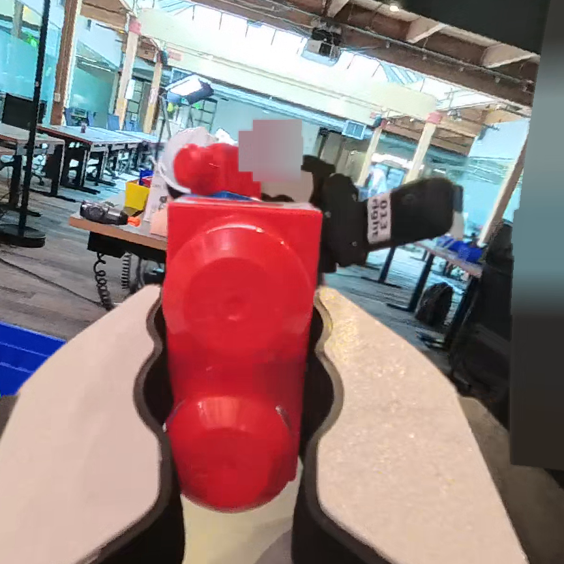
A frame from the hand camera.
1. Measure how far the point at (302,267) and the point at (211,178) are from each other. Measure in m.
approx 0.04 m
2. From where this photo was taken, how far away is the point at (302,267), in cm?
I'd estimate 10 cm.
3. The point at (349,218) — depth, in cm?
It's 45 cm away.
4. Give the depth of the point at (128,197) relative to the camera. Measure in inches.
Maybe 89 in.
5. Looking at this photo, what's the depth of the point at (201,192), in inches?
I'd estimate 5 in.
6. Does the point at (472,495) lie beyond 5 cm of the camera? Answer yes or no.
Yes
